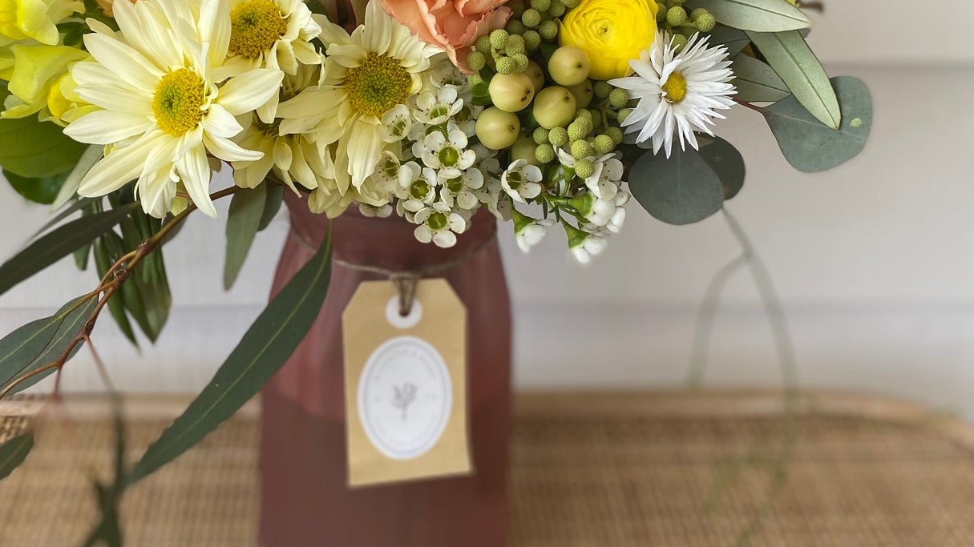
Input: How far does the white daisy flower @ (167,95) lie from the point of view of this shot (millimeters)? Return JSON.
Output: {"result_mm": 407}
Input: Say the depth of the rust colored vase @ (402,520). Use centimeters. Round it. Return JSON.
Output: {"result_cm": 55}
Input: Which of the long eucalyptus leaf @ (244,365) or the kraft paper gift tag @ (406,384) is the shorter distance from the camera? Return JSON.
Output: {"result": "long eucalyptus leaf"}
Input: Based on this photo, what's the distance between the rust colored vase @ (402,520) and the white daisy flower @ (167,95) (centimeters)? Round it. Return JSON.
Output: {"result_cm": 23}
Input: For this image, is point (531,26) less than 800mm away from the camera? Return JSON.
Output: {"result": true}
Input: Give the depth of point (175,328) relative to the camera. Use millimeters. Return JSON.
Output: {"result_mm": 523}
